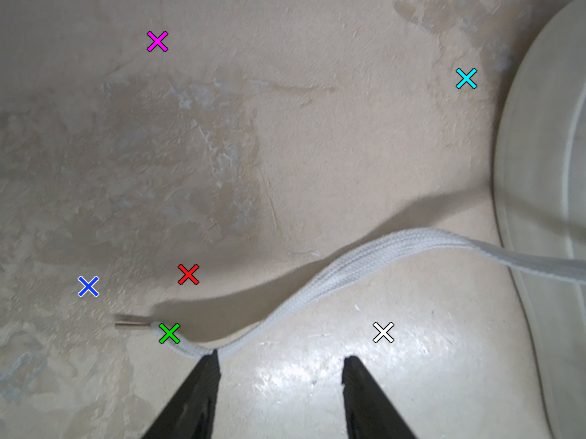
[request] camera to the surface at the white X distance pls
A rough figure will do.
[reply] It's roughly 0.15 meters from the lens.
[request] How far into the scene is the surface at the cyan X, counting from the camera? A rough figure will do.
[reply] It's 0.15 meters away.
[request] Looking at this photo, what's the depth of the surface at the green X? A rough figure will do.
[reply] Approximately 0.13 meters.
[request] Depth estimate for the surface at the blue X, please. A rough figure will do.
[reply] The camera is 0.13 meters from the surface at the blue X.
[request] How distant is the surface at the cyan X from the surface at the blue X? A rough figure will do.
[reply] Estimated: 0.22 meters.
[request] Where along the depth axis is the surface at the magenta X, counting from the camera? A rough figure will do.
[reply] The surface at the magenta X sits about 0.13 meters away.
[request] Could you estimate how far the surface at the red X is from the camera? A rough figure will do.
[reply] It's about 0.14 meters away.
